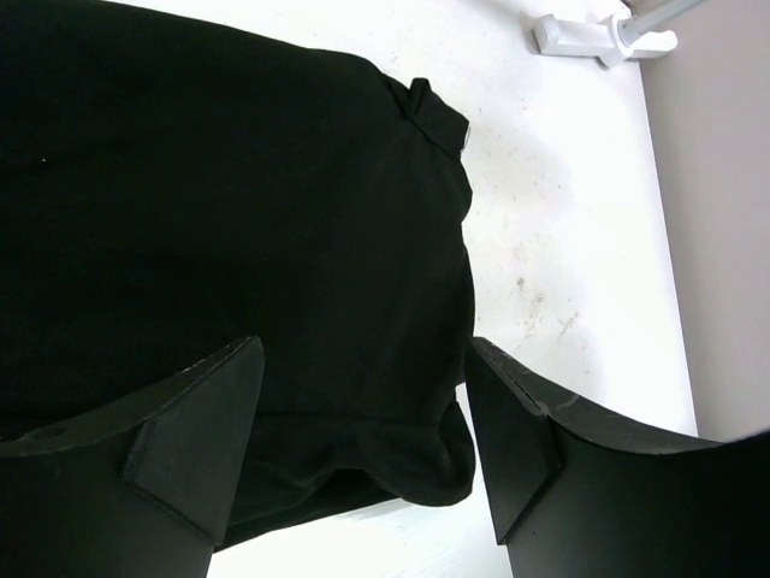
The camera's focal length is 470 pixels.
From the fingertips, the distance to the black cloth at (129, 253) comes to 0.104 m.
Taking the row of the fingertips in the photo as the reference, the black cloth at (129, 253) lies above it.
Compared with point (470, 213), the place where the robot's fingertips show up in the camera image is lower.
